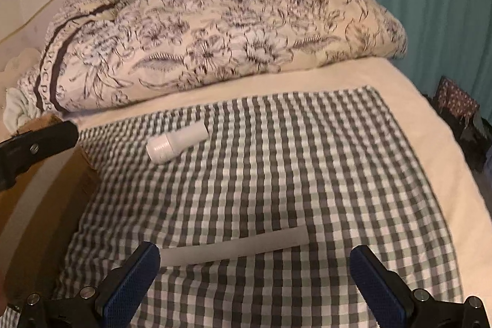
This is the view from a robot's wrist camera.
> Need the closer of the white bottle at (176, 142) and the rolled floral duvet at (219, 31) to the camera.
The closer one is the white bottle.
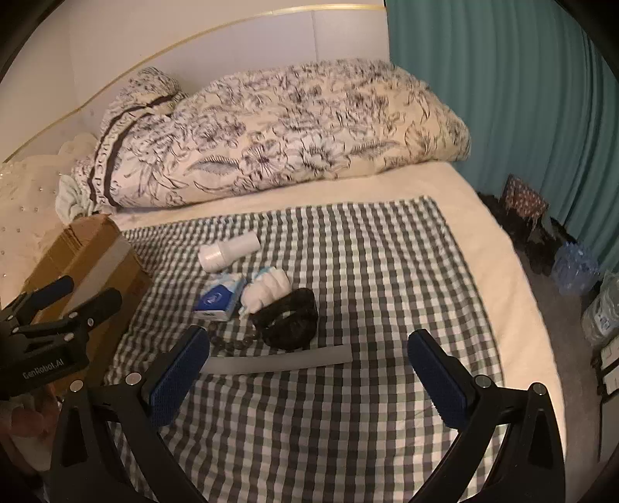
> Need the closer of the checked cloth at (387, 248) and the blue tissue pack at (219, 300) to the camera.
The closer one is the blue tissue pack.
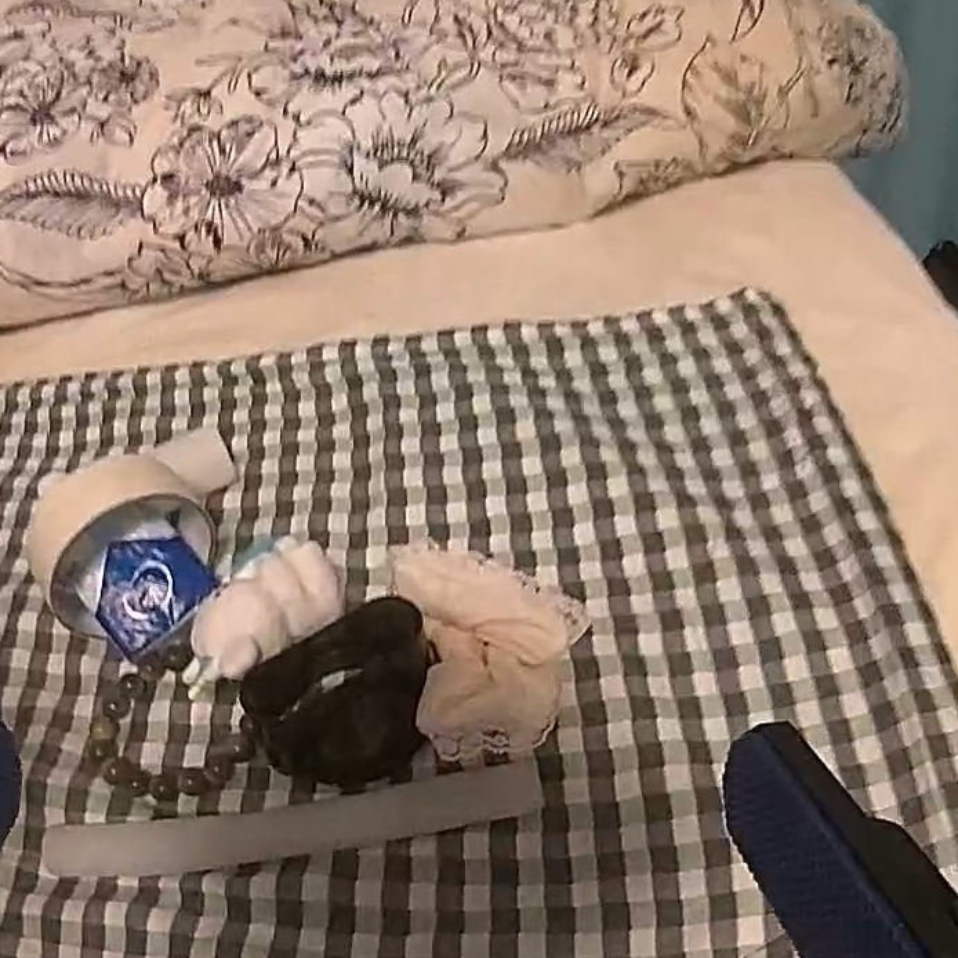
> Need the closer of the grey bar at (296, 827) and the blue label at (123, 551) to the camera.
The closer one is the grey bar.
